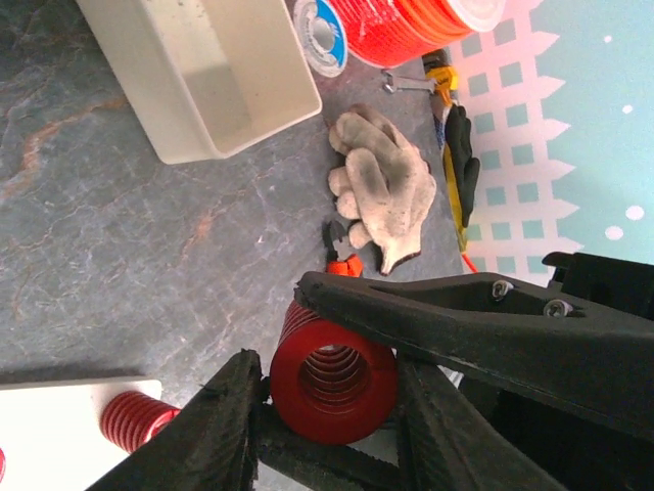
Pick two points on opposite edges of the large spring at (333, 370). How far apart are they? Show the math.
Real size ≈ 2.6 cm
Edge pixels: (301, 435), (353, 332)
Size in pixels = √((353 - 301)² + (435 - 332)²) = 115 px
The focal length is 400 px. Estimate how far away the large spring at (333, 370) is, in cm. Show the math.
Distance = focal length · real size / size in pixels = 400 · 2.6 / 115 = 9.0 cm
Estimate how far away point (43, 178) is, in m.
0.225
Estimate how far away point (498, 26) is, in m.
0.572
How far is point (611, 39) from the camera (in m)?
0.504
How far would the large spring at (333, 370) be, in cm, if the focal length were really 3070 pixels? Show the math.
Distance = focal length · real size / size in pixels = 3070 · 2.6 / 115 = 69.4 cm
